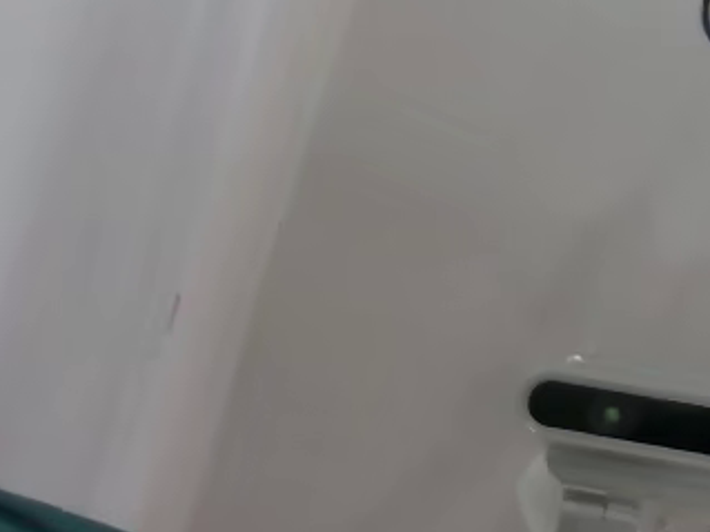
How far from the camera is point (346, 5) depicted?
1.84 metres

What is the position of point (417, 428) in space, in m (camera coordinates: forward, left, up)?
(1.919, -0.089, -0.232)

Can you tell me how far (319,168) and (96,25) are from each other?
860 mm

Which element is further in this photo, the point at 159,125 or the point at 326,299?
the point at 326,299

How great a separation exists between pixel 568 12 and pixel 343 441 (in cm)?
67.2

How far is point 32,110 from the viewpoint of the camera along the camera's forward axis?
996mm

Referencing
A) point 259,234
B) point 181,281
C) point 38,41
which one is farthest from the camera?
point 259,234

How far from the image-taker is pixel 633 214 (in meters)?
1.89

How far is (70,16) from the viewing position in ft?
3.31

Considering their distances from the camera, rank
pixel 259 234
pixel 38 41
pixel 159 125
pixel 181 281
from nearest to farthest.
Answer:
pixel 38 41
pixel 159 125
pixel 181 281
pixel 259 234

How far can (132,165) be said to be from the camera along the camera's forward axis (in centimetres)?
122.8

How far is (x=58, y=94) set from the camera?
40.60 inches

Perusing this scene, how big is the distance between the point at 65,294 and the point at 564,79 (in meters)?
0.94

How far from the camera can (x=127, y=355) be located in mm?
1379

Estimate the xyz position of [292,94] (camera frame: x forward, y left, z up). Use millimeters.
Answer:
(1696, 78, 213)

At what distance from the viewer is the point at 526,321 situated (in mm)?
1905

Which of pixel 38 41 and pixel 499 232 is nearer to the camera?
pixel 38 41

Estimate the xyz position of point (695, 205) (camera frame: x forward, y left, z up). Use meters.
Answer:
(1.885, -0.468, 0.082)

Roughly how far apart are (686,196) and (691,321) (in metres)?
0.17

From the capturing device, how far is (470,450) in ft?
6.29

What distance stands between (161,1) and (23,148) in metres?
0.24

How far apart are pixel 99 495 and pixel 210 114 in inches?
16.52

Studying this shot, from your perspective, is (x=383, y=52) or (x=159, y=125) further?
(x=383, y=52)
